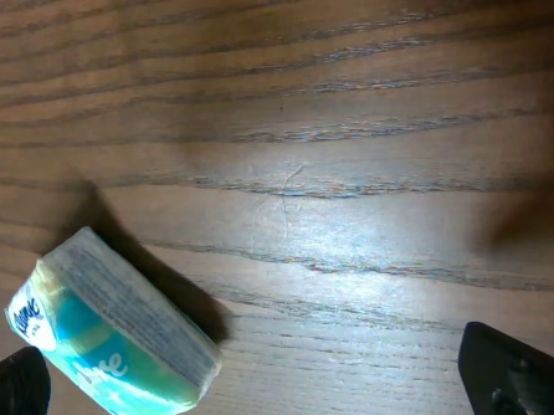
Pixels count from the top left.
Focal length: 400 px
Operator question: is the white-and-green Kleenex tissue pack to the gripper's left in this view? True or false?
true
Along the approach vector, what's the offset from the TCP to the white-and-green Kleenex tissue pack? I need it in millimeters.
Only counting the approach direction, the white-and-green Kleenex tissue pack is forward of the fingertip plane by 38 millimeters.
